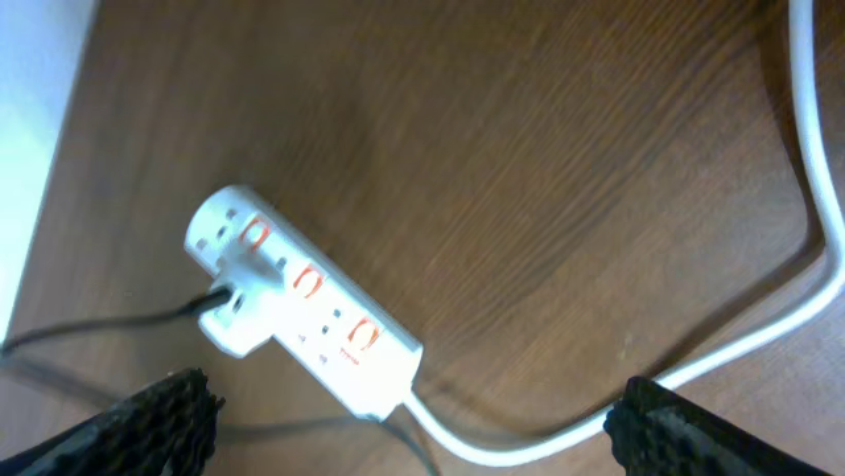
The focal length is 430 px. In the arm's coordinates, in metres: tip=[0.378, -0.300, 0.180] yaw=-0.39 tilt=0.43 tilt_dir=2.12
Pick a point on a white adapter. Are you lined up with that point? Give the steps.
White adapter: pixel (300, 304)
Where the gripper would land: (524, 242)
Offset right in the picture ≈ -0.150 m
Offset up in the picture ≈ -0.052 m
Picture right, in the arm's axes = (cos(yaw), sin(yaw)) = (cos(-0.39), sin(-0.39)) = (0.925, -0.380)
Picture up, in the arm's axes = (-sin(yaw), cos(yaw)) = (0.380, 0.925)
Move = offset right × picture right + offset up × picture up = -0.150 × (0.925, -0.380) + (-0.052) × (0.380, 0.925) = (-0.159, 0.009) m
New position = tip + move = (0.378, -0.300) + (-0.159, 0.009) = (0.219, -0.291) m
Distance to move = √((-0.159)² + 0.009²) = 0.159 m
Lined up (within 0.02 m)? 0.159 ≥ 0.02, so no
